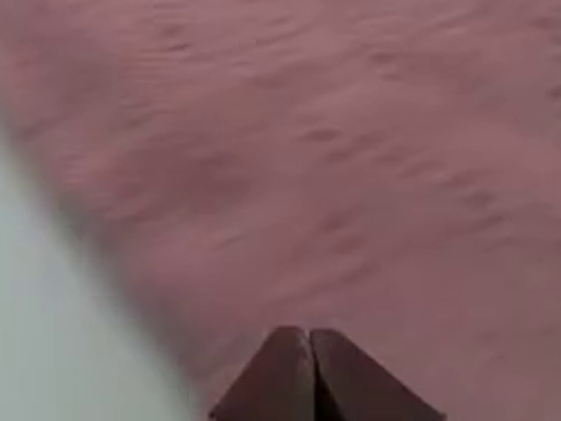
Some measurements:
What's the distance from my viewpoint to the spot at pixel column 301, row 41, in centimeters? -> 19.3
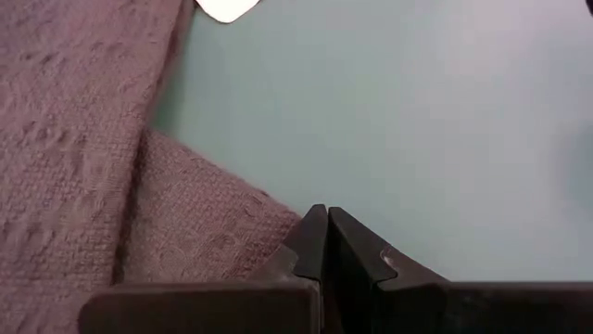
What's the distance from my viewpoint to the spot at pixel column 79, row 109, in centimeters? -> 10.6
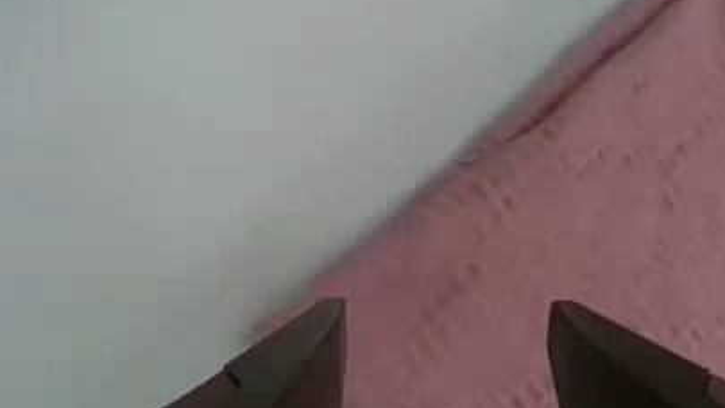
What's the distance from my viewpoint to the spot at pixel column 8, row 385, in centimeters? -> 14.6
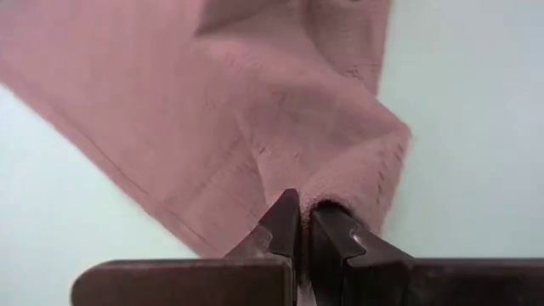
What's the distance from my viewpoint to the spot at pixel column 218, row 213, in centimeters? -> 22.0
